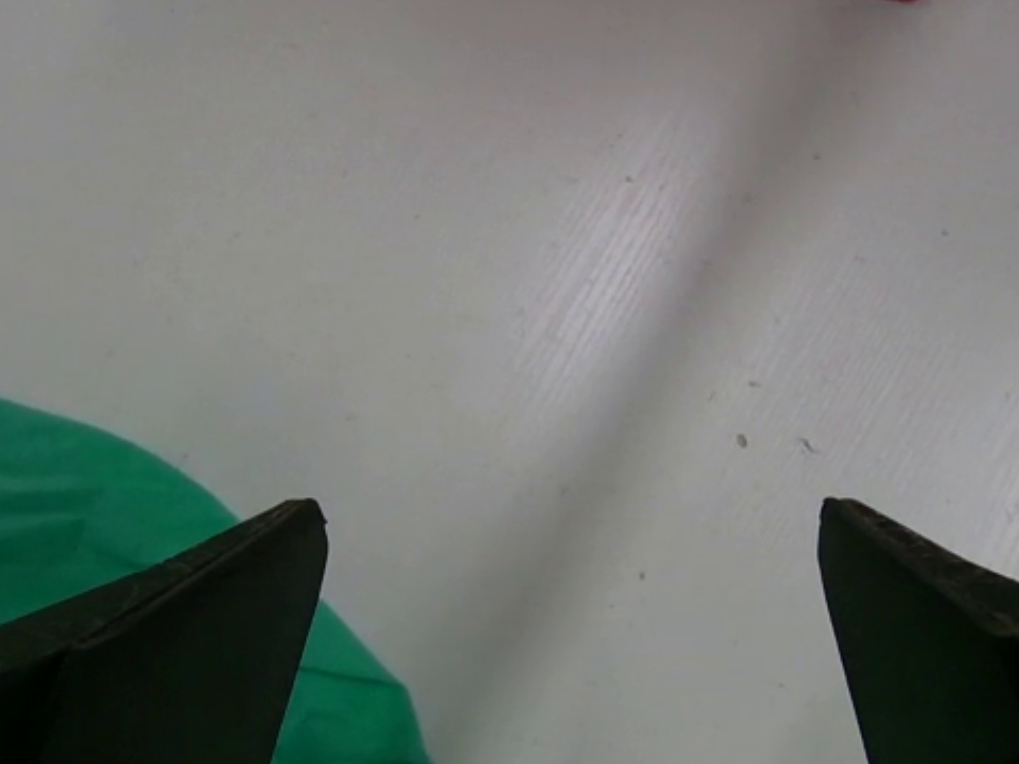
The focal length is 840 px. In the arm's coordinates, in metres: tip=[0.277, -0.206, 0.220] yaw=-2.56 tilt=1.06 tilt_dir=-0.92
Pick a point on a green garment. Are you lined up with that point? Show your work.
Green garment: at (18, 522)
Going straight down, the gripper lands at: (649, 545)
Error right in the picture ≈ -0.251 m
Error up in the picture ≈ 0.009 m
Picture right, in the arm's axes = (cos(yaw), sin(yaw)) = (cos(-2.56), sin(-2.56)) = (-0.836, -0.549)
Picture up, in the arm's axes = (-sin(yaw), cos(yaw)) = (0.549, -0.836)
Move = error right × picture right + error up × picture up = -0.251 × (-0.836, -0.549) + 0.009 × (0.549, -0.836) = (0.215, 0.130) m
New position = tip + move = (0.277, -0.206) + (0.215, 0.130) = (0.492, -0.076) m
Length of the move = √(0.215² + 0.130²) = 0.251 m
Lined up (within 0.02 m)? 0.251 ≥ 0.02, so no
